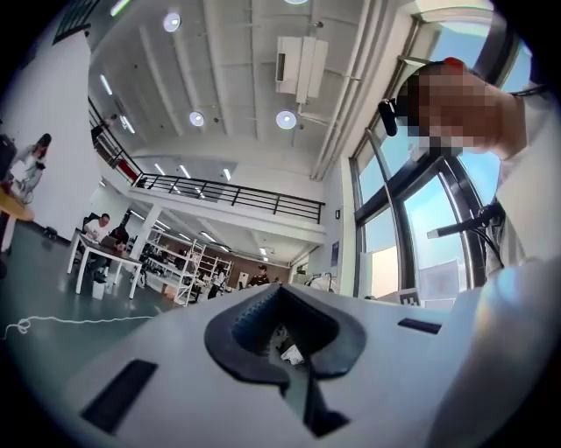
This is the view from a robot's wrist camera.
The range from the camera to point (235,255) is 5663 millimetres.
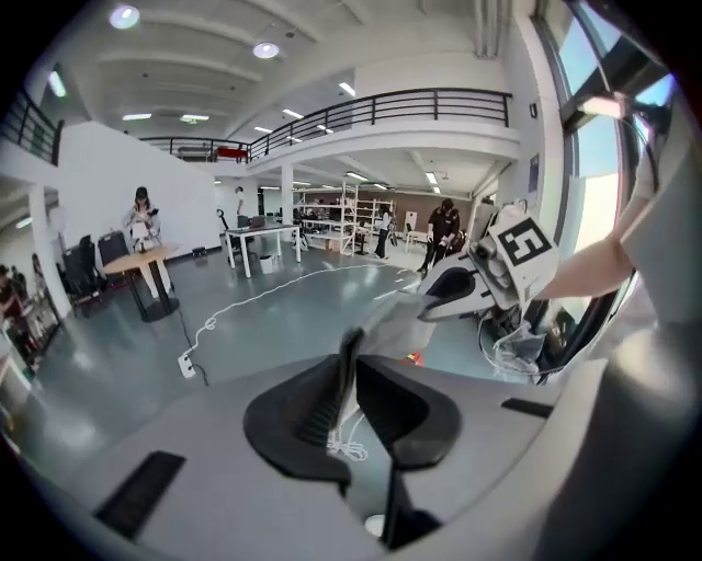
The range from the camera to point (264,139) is 4282 millimetres.
